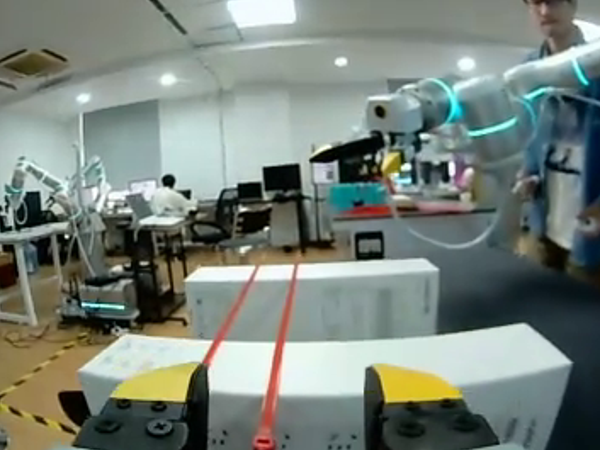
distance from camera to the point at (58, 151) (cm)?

Approx. 503 centimetres

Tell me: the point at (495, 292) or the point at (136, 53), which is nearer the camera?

The point at (495, 292)

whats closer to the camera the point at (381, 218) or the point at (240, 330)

The point at (240, 330)

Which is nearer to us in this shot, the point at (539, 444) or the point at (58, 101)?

The point at (539, 444)

